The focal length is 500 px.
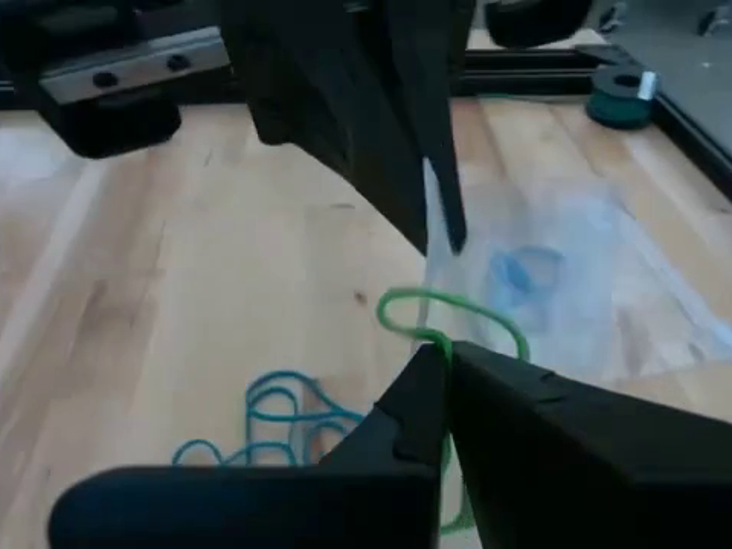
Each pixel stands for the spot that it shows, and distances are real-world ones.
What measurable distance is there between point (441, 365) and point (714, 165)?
451mm

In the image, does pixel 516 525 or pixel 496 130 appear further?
pixel 496 130

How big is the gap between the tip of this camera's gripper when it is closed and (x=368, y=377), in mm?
177

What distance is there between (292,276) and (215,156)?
16.5 cm

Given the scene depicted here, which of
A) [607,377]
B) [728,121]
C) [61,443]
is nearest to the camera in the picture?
[61,443]

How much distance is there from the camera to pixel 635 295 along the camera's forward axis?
0.323m

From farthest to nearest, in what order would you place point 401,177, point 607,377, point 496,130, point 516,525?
point 496,130, point 607,377, point 401,177, point 516,525

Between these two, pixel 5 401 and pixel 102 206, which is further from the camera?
pixel 102 206

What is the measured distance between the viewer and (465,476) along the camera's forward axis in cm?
8.8

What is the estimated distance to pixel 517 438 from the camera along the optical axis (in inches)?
2.52

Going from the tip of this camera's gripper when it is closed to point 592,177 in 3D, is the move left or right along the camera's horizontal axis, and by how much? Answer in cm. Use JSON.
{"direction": "right", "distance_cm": 18.0}

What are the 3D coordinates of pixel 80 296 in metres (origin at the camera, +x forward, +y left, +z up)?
(0.324, 0.182, -0.014)

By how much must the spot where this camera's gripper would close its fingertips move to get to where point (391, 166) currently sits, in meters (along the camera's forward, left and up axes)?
(0.011, 0.011, 0.045)

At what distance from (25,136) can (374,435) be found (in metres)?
0.515

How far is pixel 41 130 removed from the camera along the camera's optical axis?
462 mm

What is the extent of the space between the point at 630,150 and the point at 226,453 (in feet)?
1.405

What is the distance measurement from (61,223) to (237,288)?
0.503 ft

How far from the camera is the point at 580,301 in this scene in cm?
32.0

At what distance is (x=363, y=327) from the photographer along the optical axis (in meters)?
0.305

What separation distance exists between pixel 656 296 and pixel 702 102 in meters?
2.237

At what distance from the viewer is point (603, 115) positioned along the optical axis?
1.555 ft

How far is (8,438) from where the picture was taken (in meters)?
0.257

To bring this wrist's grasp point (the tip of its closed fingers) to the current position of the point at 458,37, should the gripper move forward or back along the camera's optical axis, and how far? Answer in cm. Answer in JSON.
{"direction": "forward", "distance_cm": 4.0}

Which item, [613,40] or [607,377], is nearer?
[607,377]

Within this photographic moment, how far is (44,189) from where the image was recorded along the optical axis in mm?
402

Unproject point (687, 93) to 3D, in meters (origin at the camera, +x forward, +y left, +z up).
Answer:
(2.072, -1.411, 0.795)

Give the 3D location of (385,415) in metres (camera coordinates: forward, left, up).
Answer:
(0.070, -0.003, -0.020)
